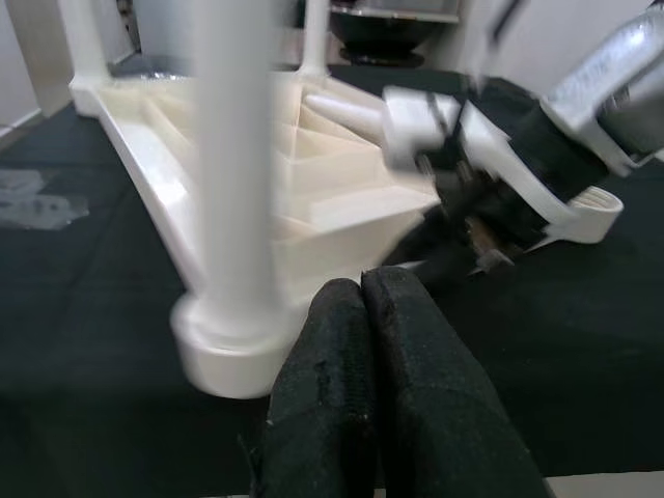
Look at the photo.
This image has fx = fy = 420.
(1) From the camera, how far is the spot at (47, 210)?
Solution: Around 34.3 cm.
(2) In terms of distance to the camera, which is greater: the spot at (190, 312) or the spot at (135, 306)?
Solution: The spot at (135, 306).
(3) depth of the spot at (168, 271)
Solution: Around 28.5 cm.
(4) Estimate the distance from the camera to the spot at (17, 322).
Solution: Around 23.8 cm.
